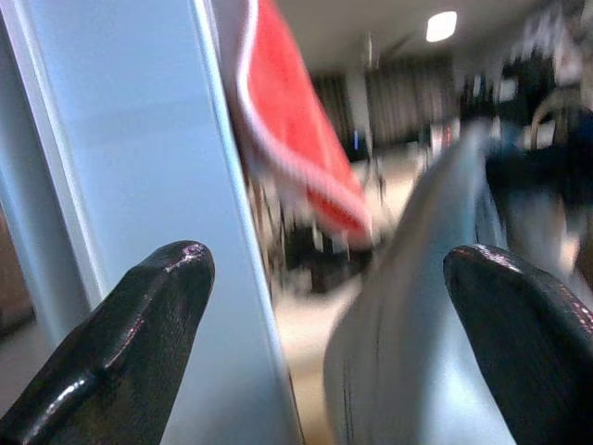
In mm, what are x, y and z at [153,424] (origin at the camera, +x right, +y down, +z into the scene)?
(-27, 37, 69)

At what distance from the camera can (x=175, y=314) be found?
0.257 ft

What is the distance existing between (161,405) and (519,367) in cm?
6.9

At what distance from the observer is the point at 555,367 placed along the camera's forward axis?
63 mm

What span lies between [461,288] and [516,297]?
21 millimetres

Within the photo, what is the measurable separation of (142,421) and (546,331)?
72 millimetres

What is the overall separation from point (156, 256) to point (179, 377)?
27 millimetres

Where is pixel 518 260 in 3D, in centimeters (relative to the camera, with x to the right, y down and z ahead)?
(4.8, 0.8, 8.3)

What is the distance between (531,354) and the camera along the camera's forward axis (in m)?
0.069

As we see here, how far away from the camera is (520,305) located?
0.238 ft

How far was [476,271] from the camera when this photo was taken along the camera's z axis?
88 mm

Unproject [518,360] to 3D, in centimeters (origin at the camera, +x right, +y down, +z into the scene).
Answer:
(4.2, 2.6, 7.3)

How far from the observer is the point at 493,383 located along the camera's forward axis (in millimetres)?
81

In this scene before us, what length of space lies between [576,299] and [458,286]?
0.029 meters

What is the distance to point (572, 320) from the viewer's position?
6.3cm

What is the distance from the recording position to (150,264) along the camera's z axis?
0.080m

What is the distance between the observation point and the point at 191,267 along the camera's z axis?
0.283 ft
